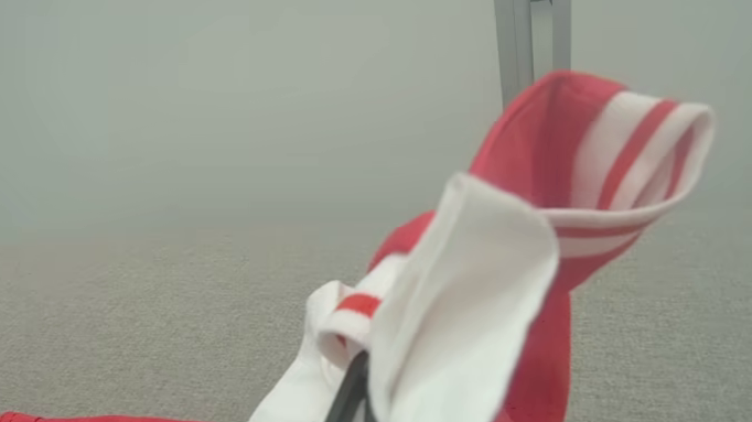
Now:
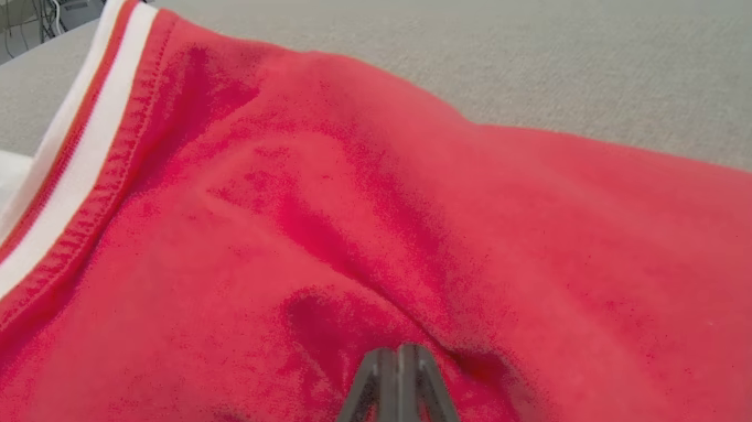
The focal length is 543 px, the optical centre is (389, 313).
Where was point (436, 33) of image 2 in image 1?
[170, 278]
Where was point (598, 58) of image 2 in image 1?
[268, 296]
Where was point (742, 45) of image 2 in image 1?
[351, 277]
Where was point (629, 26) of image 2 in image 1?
[293, 265]
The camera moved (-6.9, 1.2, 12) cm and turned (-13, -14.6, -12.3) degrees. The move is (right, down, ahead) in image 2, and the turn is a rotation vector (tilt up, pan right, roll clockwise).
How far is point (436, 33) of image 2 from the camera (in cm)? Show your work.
Same point in image 1: (170, 278)
Lens distortion: small
Corrected for the turn = (170, 278) rotated by (13, 14.6, 12.3) degrees = (337, 126)
Parallax in x = 337 - 436 = -99 px
Pixels from centre = 337 - 389 = -52 px
Depth = (focal length * move right - pixels from centre * move ahead) / parallax = (543 * (-6.9) - (-52) * 12) / (-99) = (-3746.7 - (-624)) / (-99) = -3122.7 / (-99) = 31.5 cm
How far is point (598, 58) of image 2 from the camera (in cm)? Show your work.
Same point in image 1: (268, 296)
Lens distortion: small
Corrected for the turn = (268, 296) rotated by (13, 14.6, 12.3) degrees = (426, 161)
Parallax in x = 426 - 598 = -172 px
Pixels from centre = 426 - 389 = 37 px
Depth = (focal length * move right - pixels from centre * move ahead) / parallax = (543 * (-6.9) - 37 * 12) / (-172) = (-3746.7 - 444) / (-172) = -4190.7 / (-172) = 24.4 cm
